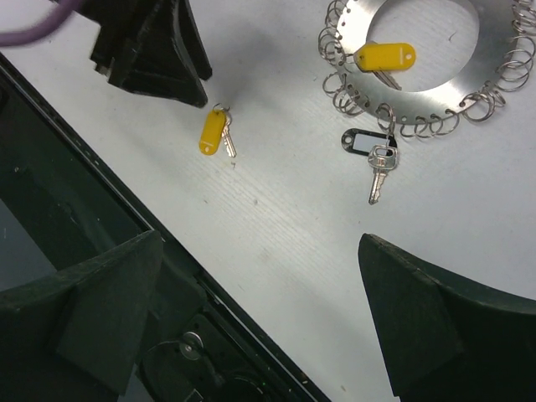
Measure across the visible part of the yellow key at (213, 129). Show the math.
Physical size ≈ 4.9 cm
Edge pixels: (205, 154), (220, 109)
Apparent size = sqrt((220 - 205)^2 + (154 - 109)^2) = 47 px
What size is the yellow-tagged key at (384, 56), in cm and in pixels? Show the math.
Physical size ≈ 5.1 cm
Edge pixels: (354, 56), (415, 56)
Apparent size = 415 - 354 = 61 px
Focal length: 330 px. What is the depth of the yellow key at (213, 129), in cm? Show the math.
Distance = focal length * physical size / apparent size = 330 * 4.9 / 47 = 34.4 cm
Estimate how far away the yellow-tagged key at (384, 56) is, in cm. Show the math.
Distance = focal length * physical size / apparent size = 330 * 5.1 / 61 = 27.6 cm
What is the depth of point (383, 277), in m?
0.12
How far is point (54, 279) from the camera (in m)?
0.09
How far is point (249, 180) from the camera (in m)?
0.34
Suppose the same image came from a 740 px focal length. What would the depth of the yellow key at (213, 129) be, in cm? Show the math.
Distance = focal length * physical size / apparent size = 740 * 4.9 / 47 = 77.1 cm
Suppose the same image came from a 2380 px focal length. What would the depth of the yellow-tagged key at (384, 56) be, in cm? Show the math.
Distance = focal length * physical size / apparent size = 2380 * 5.1 / 61 = 199.0 cm
